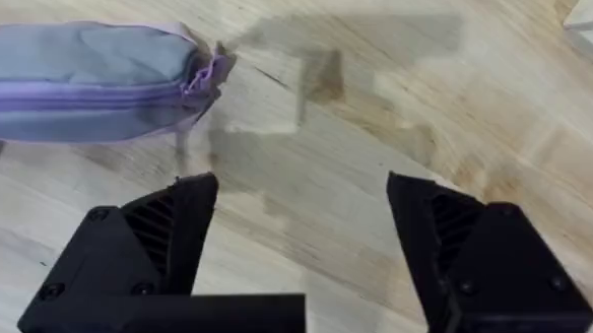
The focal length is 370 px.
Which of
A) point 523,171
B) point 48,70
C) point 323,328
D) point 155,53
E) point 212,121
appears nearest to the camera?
point 48,70

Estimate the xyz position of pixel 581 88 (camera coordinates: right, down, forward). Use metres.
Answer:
(0.243, -0.067, 0.313)

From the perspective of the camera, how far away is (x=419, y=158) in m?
0.324

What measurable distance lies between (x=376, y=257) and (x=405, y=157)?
9.9 centimetres

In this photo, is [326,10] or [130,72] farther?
[326,10]

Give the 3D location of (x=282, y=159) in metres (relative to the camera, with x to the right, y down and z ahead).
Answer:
(-0.012, -0.006, 0.319)

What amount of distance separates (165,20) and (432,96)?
22.3cm

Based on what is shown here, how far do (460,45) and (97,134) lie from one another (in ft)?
0.918

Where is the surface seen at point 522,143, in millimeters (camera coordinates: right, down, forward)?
(199, -20, 324)

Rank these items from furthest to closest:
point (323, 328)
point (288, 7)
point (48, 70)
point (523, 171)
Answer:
point (323, 328) → point (523, 171) → point (288, 7) → point (48, 70)

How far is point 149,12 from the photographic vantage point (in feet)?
0.926

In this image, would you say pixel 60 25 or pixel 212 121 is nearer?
pixel 60 25

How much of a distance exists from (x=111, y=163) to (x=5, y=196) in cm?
9.5

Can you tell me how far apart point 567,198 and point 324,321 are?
0.256 m

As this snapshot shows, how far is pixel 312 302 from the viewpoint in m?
0.360

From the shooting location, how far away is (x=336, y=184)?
327 millimetres

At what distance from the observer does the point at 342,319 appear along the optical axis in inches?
14.45

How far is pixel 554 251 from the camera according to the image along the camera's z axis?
35.7 cm

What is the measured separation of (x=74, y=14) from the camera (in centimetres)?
28.0

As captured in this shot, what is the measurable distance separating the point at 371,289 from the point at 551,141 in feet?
0.693

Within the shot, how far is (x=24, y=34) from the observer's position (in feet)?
0.773

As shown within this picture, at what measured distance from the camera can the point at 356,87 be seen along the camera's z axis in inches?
11.99

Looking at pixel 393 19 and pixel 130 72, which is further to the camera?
pixel 393 19
